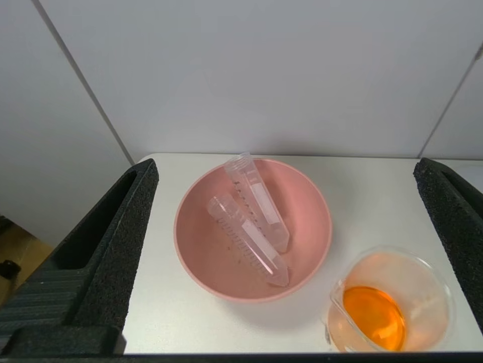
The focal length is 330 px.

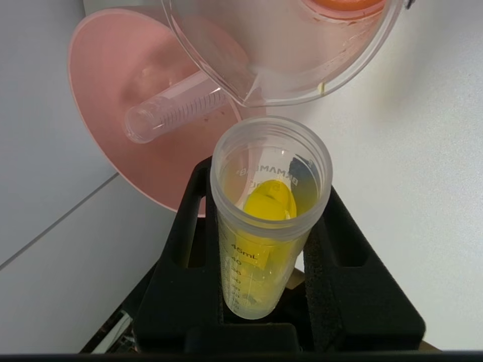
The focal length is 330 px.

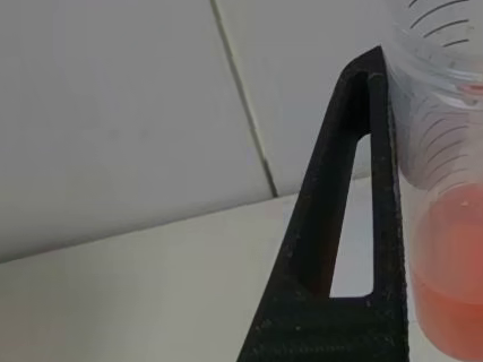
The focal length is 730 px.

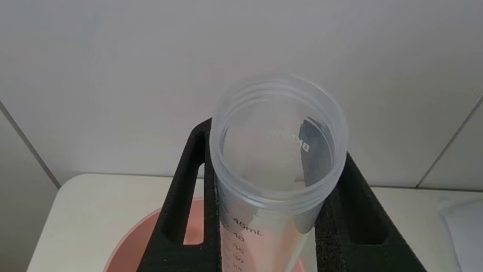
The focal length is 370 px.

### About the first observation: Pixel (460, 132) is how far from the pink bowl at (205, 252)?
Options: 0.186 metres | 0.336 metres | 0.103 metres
0.336 metres

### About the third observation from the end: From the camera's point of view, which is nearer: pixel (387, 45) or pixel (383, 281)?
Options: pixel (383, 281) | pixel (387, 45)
pixel (383, 281)

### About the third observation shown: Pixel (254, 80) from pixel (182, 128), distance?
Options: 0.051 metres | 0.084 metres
0.051 metres

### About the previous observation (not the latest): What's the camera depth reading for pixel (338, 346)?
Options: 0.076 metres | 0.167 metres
0.076 metres

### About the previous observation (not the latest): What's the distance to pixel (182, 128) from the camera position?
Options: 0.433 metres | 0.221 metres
0.433 metres

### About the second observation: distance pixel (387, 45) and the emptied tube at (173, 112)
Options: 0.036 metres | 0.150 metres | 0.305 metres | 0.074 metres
0.150 metres

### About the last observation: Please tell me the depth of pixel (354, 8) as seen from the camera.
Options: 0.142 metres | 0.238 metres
0.238 metres

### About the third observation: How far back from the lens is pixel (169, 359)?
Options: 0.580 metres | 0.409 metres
0.409 metres

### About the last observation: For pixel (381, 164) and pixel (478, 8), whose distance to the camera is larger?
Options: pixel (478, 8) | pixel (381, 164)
pixel (381, 164)

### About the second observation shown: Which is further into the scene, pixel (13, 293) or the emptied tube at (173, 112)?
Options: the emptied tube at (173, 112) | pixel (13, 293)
pixel (13, 293)

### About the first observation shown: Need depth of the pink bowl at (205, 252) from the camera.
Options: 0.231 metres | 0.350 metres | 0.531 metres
0.350 metres

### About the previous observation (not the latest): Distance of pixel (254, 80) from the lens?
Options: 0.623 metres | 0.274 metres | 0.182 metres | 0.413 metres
0.413 metres

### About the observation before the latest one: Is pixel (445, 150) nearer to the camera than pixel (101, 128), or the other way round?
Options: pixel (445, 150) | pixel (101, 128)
pixel (445, 150)

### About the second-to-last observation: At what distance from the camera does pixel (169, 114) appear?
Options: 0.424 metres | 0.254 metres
0.424 metres

